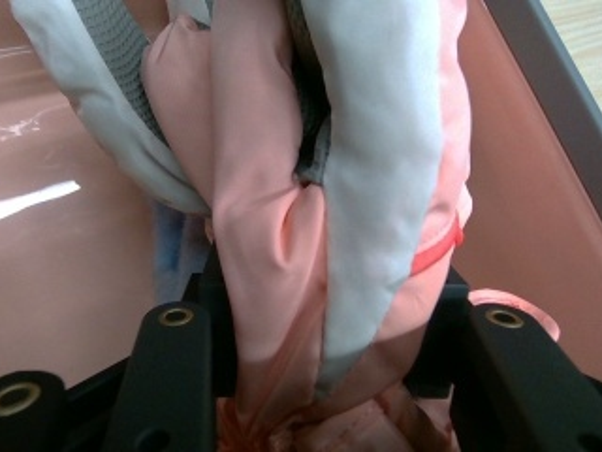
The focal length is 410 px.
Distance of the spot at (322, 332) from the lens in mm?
70 mm
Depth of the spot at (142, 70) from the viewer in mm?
81 mm
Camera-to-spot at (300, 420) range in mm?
77 mm
